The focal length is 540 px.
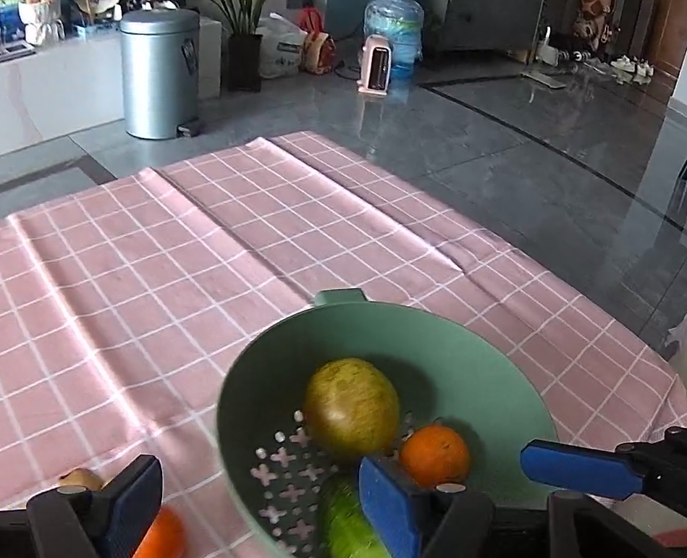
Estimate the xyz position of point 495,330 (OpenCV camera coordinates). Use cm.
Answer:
(13.9, 4.4, 47.6)

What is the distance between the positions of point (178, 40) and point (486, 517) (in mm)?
1626

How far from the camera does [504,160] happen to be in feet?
6.203

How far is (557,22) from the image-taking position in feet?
12.146

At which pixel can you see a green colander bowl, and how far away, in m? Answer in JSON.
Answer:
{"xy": [517, 404], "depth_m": 0.320}

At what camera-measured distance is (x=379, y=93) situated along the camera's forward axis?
7.272 ft

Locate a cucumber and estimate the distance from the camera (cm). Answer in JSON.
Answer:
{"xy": [352, 540], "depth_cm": 21.2}

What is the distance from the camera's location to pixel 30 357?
0.363 meters

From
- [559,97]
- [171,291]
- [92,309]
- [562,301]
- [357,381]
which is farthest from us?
[559,97]

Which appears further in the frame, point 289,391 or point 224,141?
point 224,141

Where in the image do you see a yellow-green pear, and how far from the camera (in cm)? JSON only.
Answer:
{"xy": [352, 408], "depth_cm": 30.8}

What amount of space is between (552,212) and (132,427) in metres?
1.572

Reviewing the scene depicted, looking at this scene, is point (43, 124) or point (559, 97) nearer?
point (43, 124)

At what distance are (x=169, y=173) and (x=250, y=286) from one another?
0.233 metres

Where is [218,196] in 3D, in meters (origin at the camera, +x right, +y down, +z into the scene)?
(-0.136, -0.093, 0.582)

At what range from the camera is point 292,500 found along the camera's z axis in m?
0.314

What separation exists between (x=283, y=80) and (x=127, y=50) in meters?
0.859

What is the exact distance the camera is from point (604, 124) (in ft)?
8.833

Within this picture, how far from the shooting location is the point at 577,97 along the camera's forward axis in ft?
9.899

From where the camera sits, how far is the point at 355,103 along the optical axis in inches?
82.35
